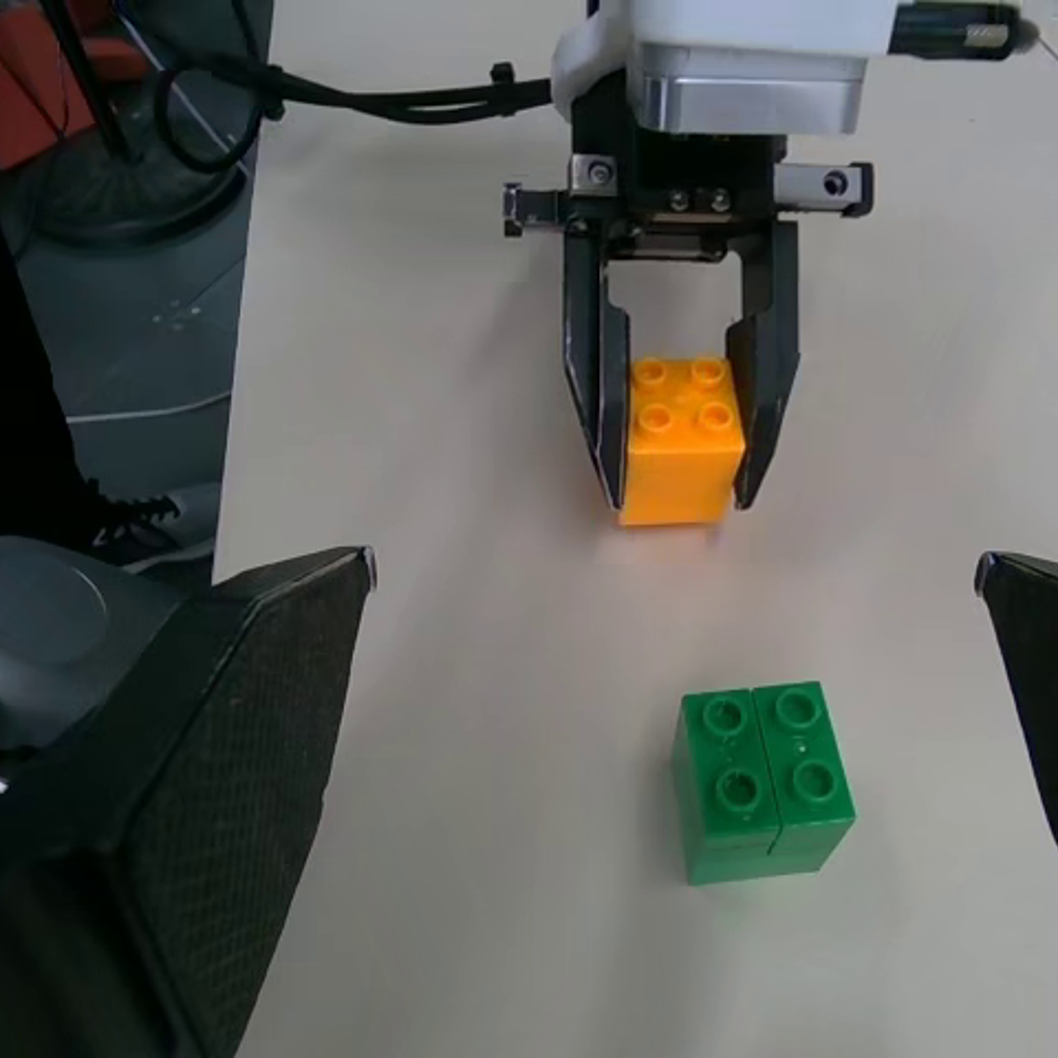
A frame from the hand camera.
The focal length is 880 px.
Q: If objects in the photo were listed from top to bottom, which of the yellow-orange cube at (682,433) or the green cube at (768,776) would come earlier?
A: The yellow-orange cube.
Q: To tow the green cube at (768,776) further from the centre of the photo, which side of it should the rope be tied to, left or right?
A: Right.
